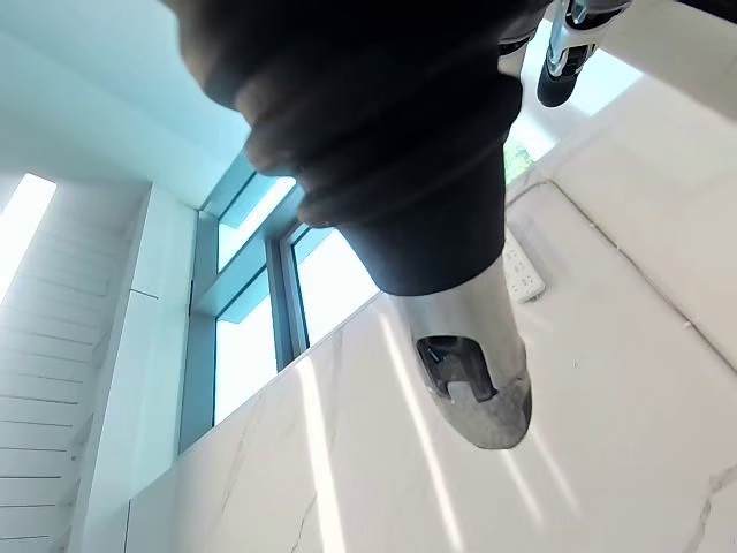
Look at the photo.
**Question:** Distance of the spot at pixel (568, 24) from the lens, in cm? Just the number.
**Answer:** 13.1

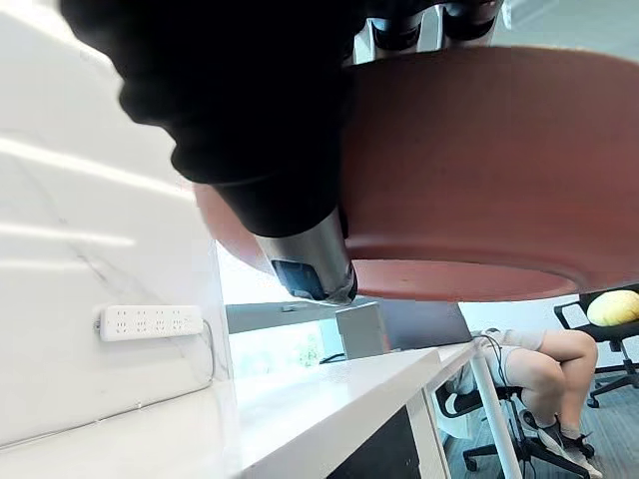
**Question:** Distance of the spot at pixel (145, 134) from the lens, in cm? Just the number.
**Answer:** 75.9

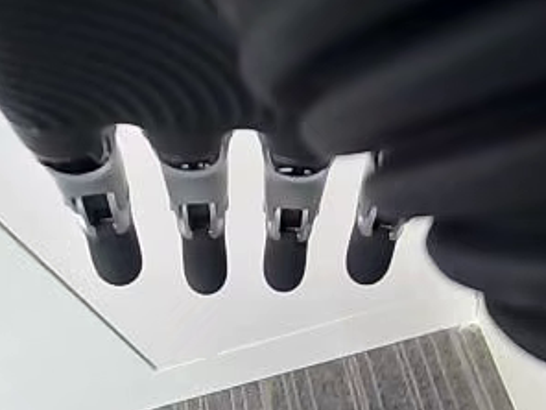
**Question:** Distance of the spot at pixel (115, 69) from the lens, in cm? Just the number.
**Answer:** 8.1

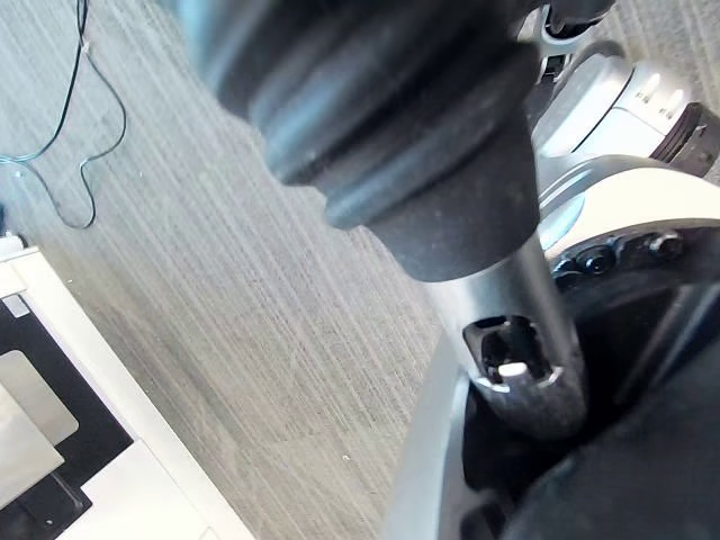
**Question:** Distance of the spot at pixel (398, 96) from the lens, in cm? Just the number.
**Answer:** 5.3

